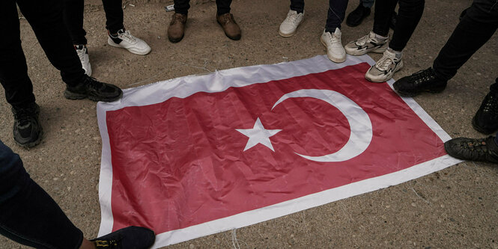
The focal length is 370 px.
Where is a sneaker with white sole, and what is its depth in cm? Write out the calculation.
Pixel: (366, 45)
Edge pixels: (344, 48), (386, 42)
Span in pixels = √((386 - 344)² + (48 - 42)²) = 42 px
Actual span ≈ 24.4 cm
Depth = focal length × actual span / span in pixels = 370 × 24.4 / 42 = 215.0 cm
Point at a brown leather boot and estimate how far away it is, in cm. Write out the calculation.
Pixel: (177, 28)
Edge pixels: (173, 42), (180, 13)
Span in pixels = √((180 - 173)² + (42 - 13)²) = 30 px
Actual span ≈ 18.6 cm
Depth = focal length × actual span / span in pixels = 370 × 18.6 / 30 = 229.4 cm
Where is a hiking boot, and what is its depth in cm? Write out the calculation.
Pixel: (93, 90)
Edge pixels: (66, 89), (122, 92)
Span in pixels = √((122 - 66)² + (92 - 89)²) = 56 px
Actual span ≈ 27.7 cm
Depth = focal length × actual span / span in pixels = 370 × 27.7 / 56 = 183.0 cm
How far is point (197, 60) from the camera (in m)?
2.11
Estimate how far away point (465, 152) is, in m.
1.54
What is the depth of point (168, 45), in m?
2.23
